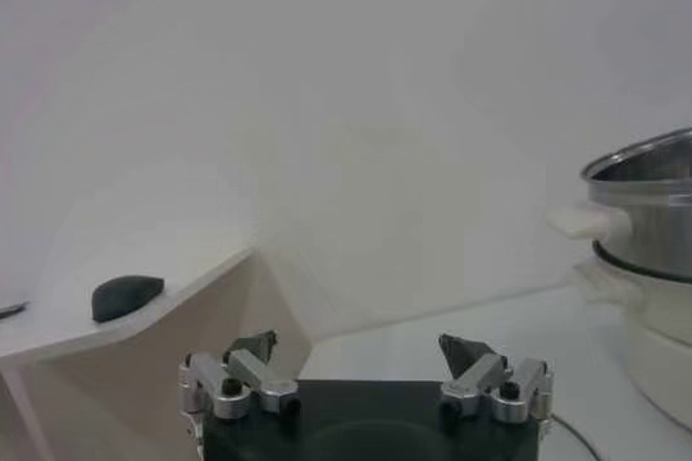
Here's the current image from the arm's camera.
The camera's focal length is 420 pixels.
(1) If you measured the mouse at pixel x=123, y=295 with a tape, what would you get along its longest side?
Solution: Approx. 9.0 centimeters.
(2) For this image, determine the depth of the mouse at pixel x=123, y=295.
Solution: Approx. 48.7 centimeters.
